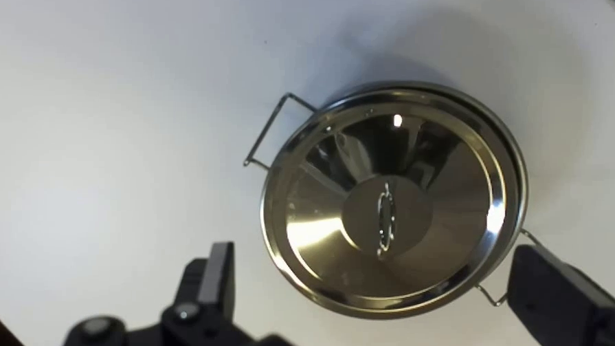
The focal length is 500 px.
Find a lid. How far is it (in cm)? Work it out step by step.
Pixel: (395, 190)
Edges: (302, 292), (486, 108)
Apparent size = sqrt((486 - 302)^2 + (292 - 108)^2) = 260 px
Real size: about 10.5 cm
Distance from the camera = focal length * real size / apparent size = 500 * 10.5 / 260 = 20.2 cm
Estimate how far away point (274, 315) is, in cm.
27.7
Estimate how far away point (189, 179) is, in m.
0.246
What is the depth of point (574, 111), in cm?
21.8
